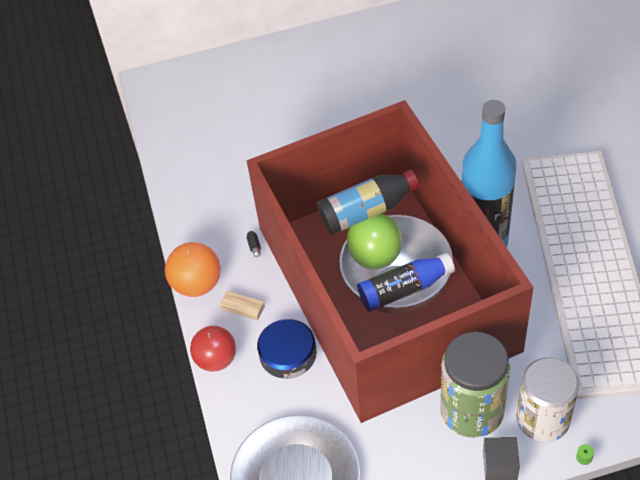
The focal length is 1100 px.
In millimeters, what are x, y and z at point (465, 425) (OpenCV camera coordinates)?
(196, 250, 1489)

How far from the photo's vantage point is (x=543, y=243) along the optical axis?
1.687 m

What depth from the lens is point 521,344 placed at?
61.88 inches

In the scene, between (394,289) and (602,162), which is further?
(602,162)

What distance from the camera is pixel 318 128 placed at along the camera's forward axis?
1877 mm

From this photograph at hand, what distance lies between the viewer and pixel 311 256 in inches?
67.62

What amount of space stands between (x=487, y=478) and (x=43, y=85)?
1953 mm

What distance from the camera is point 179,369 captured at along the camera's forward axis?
8.017 feet

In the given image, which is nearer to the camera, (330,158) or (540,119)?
(330,158)

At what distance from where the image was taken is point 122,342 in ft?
8.188

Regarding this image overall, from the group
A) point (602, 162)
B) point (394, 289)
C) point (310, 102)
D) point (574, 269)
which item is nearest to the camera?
point (394, 289)

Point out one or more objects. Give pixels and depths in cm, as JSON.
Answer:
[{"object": "keyboard", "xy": [588, 270], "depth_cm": 164.8}, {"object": "plug", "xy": [254, 243], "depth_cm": 172.2}]

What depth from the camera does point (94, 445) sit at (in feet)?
7.706

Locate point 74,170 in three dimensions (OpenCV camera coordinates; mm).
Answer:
(-625, -177, 2810)

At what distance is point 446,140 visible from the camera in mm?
1841

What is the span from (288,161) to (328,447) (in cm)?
42.6

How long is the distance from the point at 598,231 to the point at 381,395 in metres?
0.448

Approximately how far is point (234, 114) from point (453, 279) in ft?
1.659
